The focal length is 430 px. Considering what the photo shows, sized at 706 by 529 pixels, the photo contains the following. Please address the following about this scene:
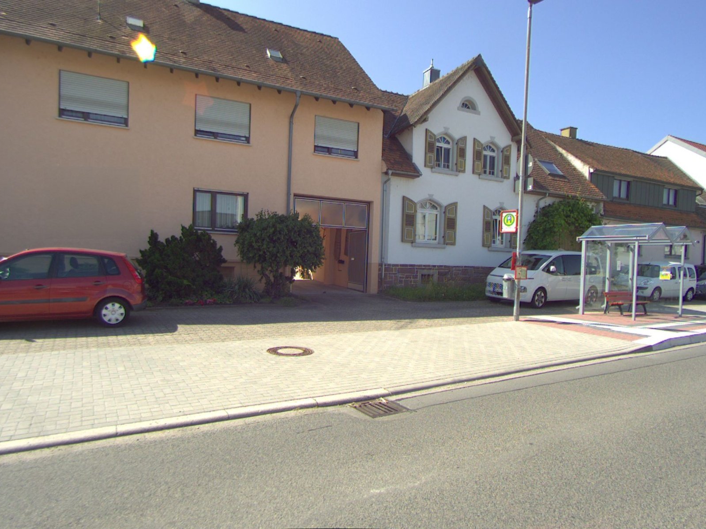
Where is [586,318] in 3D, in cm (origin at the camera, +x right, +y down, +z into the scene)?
(631, 141, 1205)

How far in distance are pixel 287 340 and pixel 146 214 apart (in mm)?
7594

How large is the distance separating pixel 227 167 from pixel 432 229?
8.68 m

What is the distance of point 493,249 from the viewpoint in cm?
1930

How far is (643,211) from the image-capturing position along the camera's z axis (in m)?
24.0

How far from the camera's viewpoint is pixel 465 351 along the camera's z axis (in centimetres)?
757

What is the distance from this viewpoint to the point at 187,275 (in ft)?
38.9

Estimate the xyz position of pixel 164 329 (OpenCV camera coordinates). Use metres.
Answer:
(-3.67, 1.21, 8.31)

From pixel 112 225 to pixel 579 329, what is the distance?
1285 cm

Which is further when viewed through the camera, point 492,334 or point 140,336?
point 492,334

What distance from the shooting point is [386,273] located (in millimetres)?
16819

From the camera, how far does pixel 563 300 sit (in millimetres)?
17504

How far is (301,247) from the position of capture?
12.3 meters

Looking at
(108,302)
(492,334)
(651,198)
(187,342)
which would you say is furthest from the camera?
(651,198)

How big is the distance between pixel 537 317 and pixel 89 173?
518 inches

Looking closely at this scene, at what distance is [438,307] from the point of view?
43.1 ft

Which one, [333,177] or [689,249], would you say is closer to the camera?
[333,177]

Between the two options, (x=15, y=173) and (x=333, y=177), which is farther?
(x=333, y=177)

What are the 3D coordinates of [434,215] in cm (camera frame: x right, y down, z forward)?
(337, -195, 1808)

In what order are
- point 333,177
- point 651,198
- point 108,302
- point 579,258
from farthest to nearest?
point 651,198
point 333,177
point 579,258
point 108,302

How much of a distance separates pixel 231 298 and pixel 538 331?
7.88 metres

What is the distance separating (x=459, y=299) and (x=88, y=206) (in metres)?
12.5

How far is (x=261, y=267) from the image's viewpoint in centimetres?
1309
